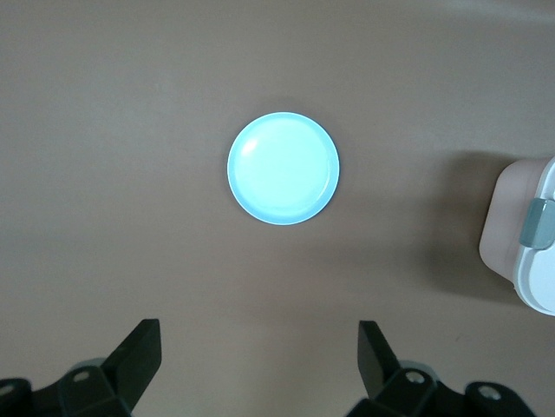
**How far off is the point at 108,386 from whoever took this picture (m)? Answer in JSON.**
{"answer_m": 0.101}

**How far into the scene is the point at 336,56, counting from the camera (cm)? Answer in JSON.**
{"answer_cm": 55.2}

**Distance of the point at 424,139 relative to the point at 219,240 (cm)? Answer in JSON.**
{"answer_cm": 39.4}

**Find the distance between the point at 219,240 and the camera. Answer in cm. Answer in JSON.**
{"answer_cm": 59.7}

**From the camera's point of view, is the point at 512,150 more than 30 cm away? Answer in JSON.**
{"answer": true}

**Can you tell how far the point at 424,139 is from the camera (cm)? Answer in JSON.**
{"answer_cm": 57.1}

